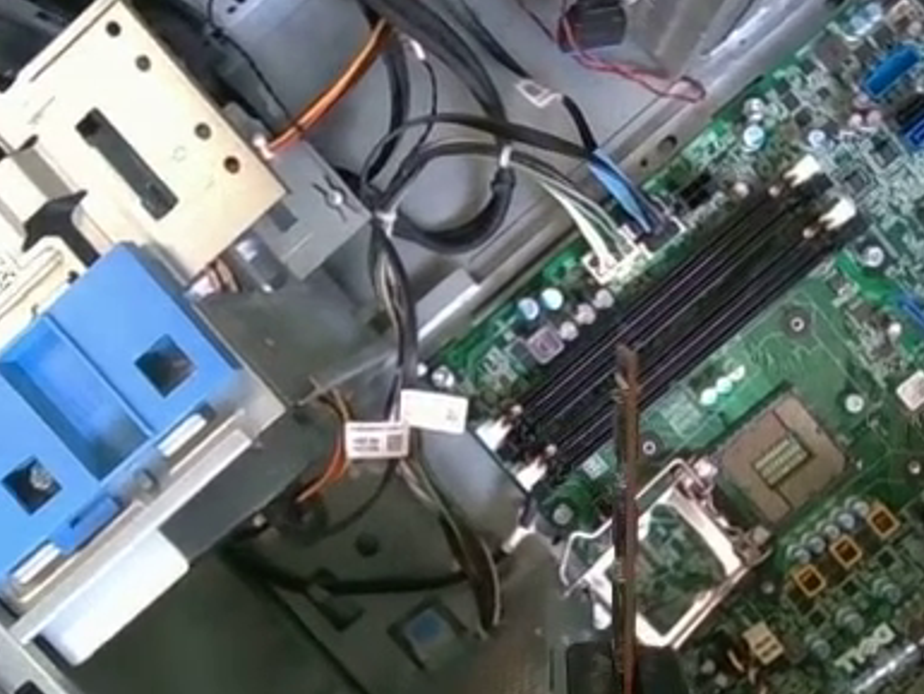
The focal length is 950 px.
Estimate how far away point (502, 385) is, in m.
0.37
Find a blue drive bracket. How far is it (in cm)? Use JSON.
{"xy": [39, 450], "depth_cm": 21.7}
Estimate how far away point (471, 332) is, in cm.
36.7
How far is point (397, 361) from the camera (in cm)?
35.6
